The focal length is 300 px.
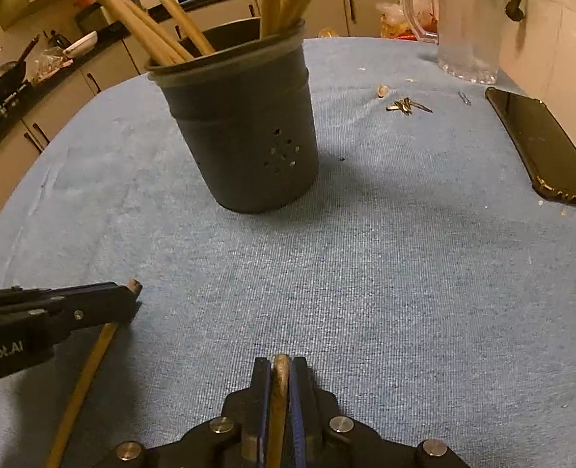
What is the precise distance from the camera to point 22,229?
0.800 ft

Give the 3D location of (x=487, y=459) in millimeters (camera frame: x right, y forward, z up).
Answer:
(87, 79, -88)

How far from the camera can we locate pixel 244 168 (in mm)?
155

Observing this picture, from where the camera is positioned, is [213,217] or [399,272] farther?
[213,217]

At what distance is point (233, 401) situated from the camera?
8.5cm

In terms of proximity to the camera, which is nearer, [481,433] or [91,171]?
[481,433]

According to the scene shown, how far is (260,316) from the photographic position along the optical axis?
139 mm

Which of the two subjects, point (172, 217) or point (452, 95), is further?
point (452, 95)

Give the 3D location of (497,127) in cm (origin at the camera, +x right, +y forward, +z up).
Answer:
(18.5, 21.2, 10.5)

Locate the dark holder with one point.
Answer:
(247, 137)

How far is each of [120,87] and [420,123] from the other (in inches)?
19.83

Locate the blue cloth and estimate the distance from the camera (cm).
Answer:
(419, 285), 13.6 cm

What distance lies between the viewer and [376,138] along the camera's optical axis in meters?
0.212

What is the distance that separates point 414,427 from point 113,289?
6.25 inches

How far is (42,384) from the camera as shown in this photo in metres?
0.129

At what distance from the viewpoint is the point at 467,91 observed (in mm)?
254

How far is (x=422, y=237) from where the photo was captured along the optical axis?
0.153m

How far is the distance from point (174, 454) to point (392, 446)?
2.32 inches

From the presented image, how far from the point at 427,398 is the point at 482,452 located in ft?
0.124
